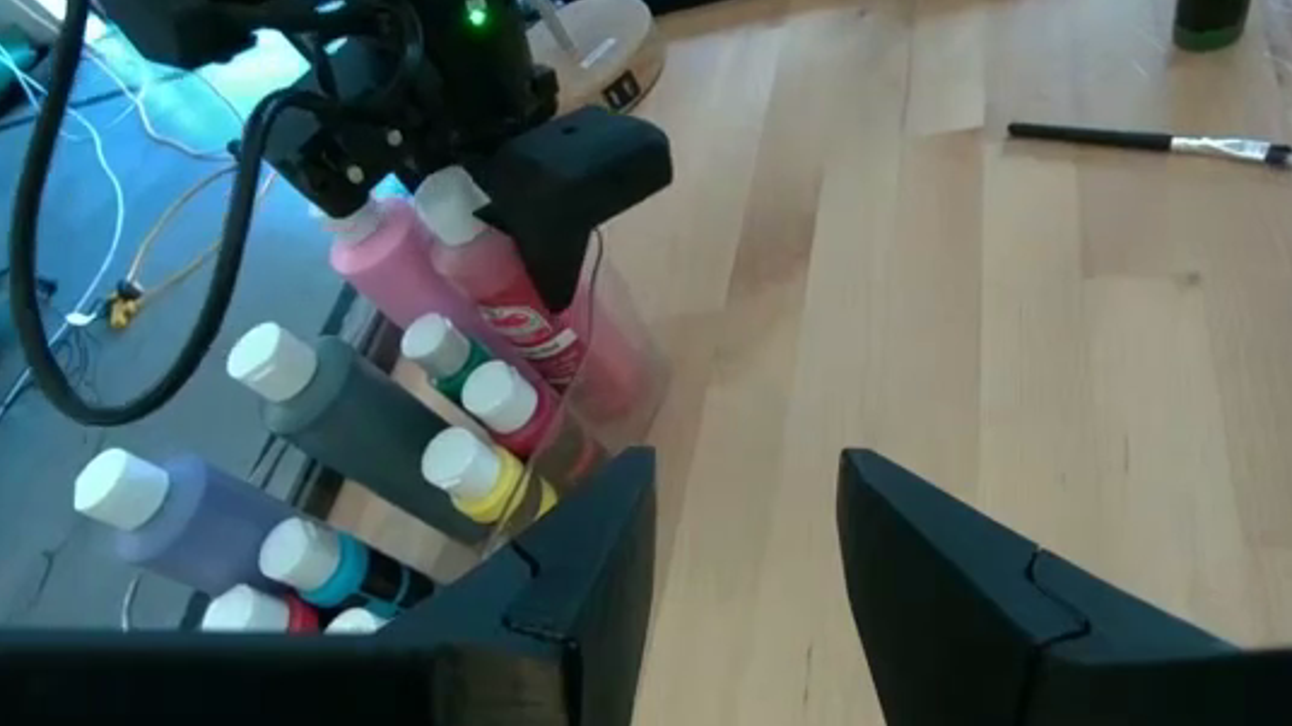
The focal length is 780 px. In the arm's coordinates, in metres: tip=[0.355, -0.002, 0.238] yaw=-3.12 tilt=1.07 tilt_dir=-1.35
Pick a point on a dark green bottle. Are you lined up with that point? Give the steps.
Dark green bottle: at (1199, 13)
Spot straight below the gripper: below the image
Gap right in the image ≈ 0.212 m
Gap up in the image ≈ 0.338 m
Image right, in the arm's axes = (cos(yaw), sin(yaw)) = (cos(-3.12), sin(-3.12)) = (-1.000, -0.022)
Image up, in the arm's axes = (-sin(yaw), cos(yaw)) = (0.022, -1.000)
Move = gap right * image right + gap up * image up = 0.212 * (-1.000, -0.022) + 0.338 * (0.022, -1.000) = (-0.205, -0.343) m
New position = tip + move = (0.355, -0.002) + (-0.205, -0.343) = (0.150, -0.345) m
Distance to move = sqrt((-0.205)^2 + (-0.343)^2) = 0.400 m
Lined up (within 0.02 m)? 0.400 >= 0.02, so no
